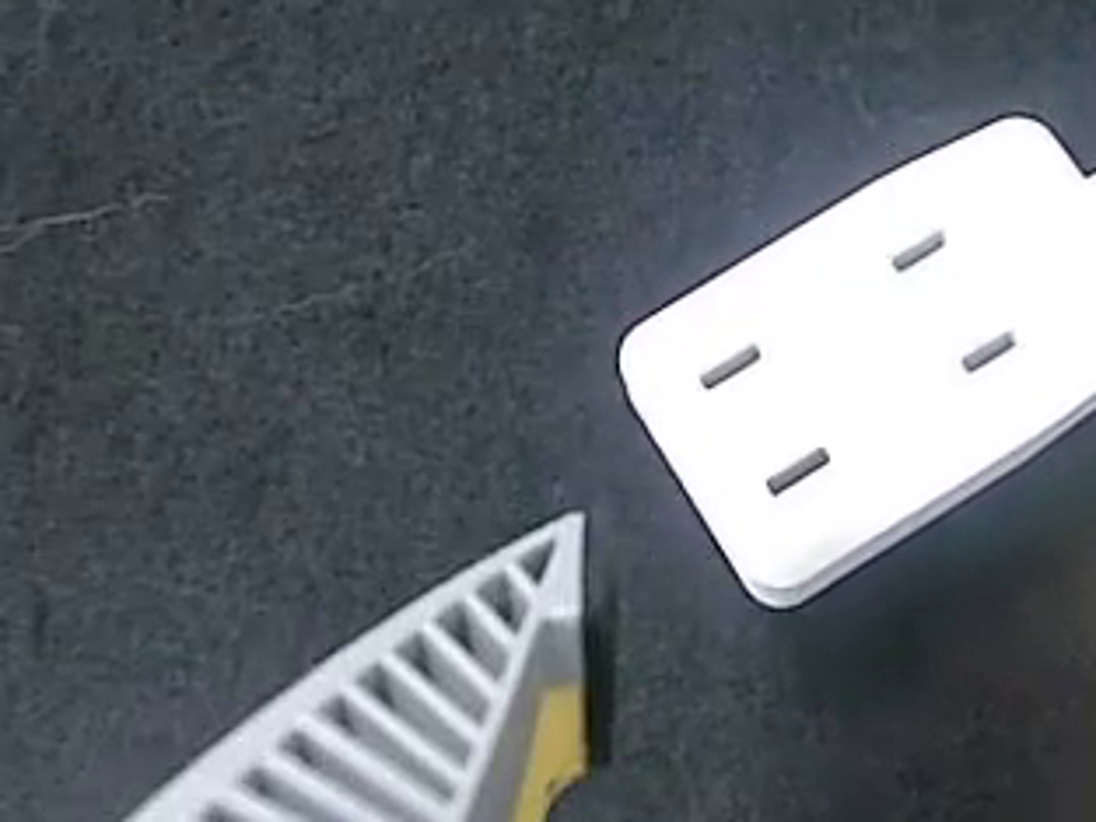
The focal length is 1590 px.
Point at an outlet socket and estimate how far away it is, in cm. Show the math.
Pixel: (901, 355)
Endpoints: (839, 205), (1005, 469)
Size in the image = √((1005 − 839)² + (469 − 205)²) = 312 px
Actual size ≈ 3.0 cm
Distance = focal length × actual size ÷ size in the image = 1590 × 3.0 ÷ 312 = 15.3 cm
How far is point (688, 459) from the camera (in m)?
0.151
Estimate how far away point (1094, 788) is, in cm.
15.8
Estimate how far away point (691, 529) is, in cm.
16.7
